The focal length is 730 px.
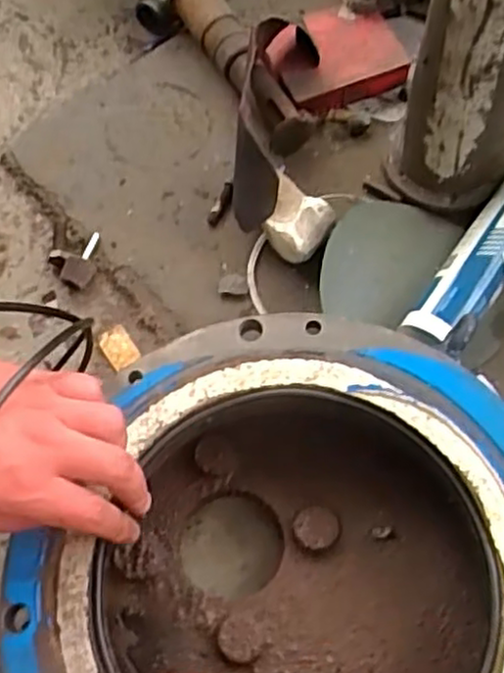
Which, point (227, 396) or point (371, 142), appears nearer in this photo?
point (227, 396)

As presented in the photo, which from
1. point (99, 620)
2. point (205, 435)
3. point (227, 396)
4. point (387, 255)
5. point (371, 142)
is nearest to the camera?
point (99, 620)

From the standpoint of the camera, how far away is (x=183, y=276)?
25.57 inches

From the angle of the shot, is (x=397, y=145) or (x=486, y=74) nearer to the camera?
(x=486, y=74)

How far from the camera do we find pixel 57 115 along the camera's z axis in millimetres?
736

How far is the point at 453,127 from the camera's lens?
0.58 meters

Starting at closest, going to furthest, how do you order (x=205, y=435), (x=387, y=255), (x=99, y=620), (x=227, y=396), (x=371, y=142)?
1. (x=99, y=620)
2. (x=227, y=396)
3. (x=205, y=435)
4. (x=387, y=255)
5. (x=371, y=142)

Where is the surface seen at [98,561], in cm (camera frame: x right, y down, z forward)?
(-9.9, 14.4, 46.8)

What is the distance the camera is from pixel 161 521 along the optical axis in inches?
21.57

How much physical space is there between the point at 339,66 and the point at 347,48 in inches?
0.99

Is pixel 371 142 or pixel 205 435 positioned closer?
pixel 205 435

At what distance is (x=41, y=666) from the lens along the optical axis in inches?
17.17

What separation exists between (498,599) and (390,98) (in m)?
0.48

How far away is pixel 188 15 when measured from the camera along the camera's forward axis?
0.74 metres

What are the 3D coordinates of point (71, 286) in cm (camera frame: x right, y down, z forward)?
(-16.0, -4.4, 64.6)

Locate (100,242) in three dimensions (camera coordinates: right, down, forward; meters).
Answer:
(-0.138, -0.085, 0.662)

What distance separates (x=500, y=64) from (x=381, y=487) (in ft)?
1.02

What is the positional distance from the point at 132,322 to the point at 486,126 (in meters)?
0.33

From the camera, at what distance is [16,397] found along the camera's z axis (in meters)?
0.42

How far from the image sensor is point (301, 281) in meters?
0.64

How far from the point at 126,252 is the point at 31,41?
29.7 centimetres

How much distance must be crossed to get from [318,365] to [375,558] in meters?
0.15

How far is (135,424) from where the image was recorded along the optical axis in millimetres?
497
